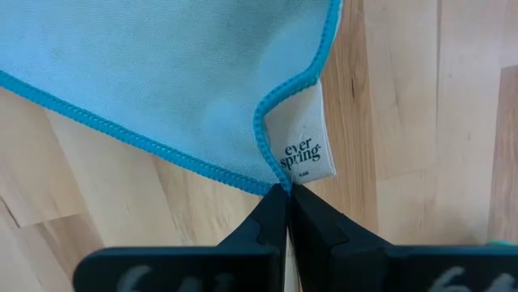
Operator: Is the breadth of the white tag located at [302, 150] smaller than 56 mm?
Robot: Yes.
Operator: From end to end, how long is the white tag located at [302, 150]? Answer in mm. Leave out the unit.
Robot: 38
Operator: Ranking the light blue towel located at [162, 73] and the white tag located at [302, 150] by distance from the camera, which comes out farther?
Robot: light blue towel
